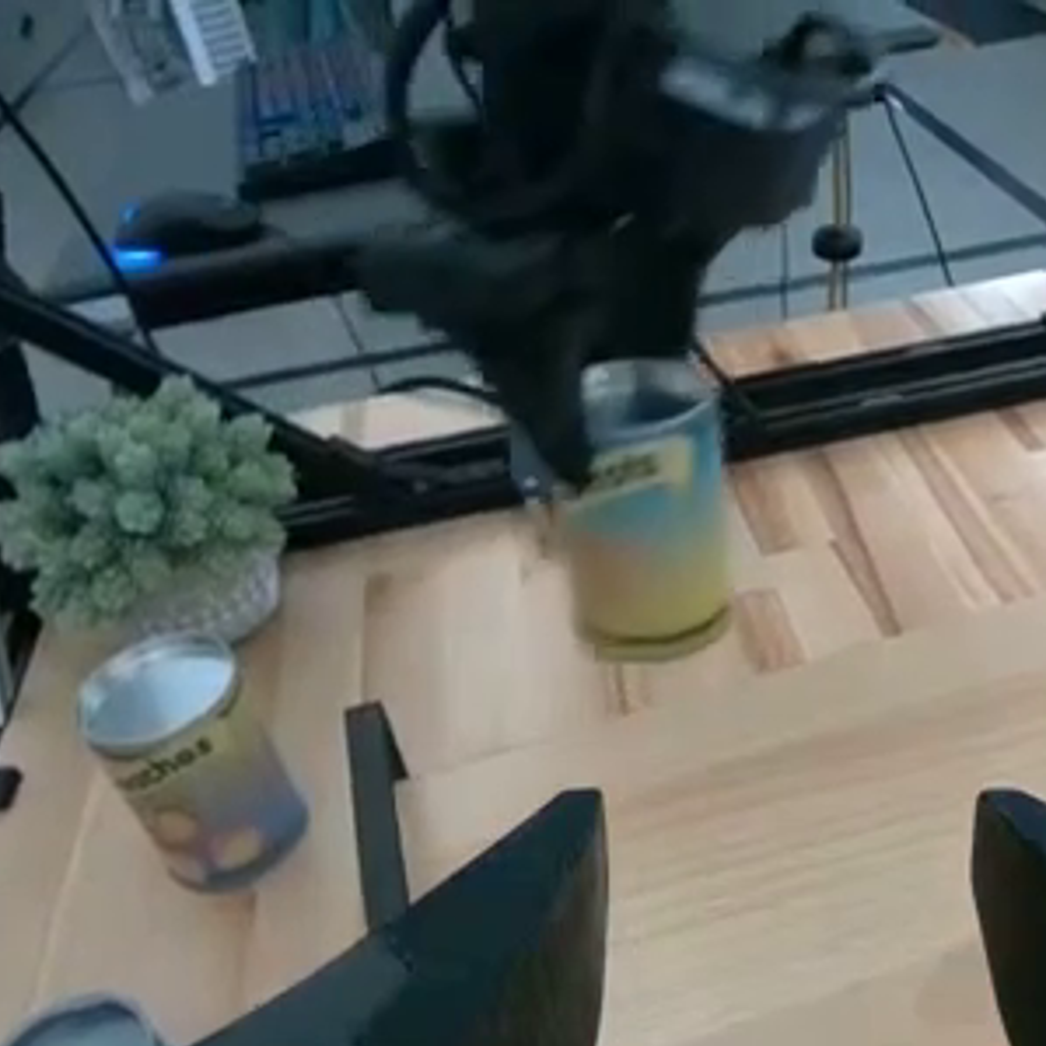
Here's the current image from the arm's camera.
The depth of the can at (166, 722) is 46.4 centimeters.
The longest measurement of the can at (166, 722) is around 11.7 centimeters.
